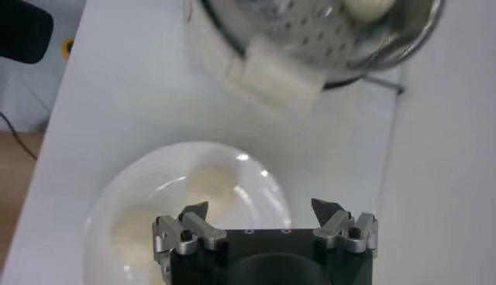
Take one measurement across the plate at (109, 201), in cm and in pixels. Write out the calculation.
Physical span ≈ 27.1 cm
Edge pixels: (84, 251), (265, 168)
Apparent span = √((265 - 84)² + (251 - 168)²) = 199 px
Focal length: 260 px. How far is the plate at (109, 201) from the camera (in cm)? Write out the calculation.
Depth = focal length × physical span / apparent span = 260 × 27.1 / 199 = 35.4 cm
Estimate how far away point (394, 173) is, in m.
0.502
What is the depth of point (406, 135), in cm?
49.7
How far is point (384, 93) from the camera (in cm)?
51.9
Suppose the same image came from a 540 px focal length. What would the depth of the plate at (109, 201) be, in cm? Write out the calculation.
Depth = focal length × physical span / apparent span = 540 × 27.1 / 199 = 73.5 cm
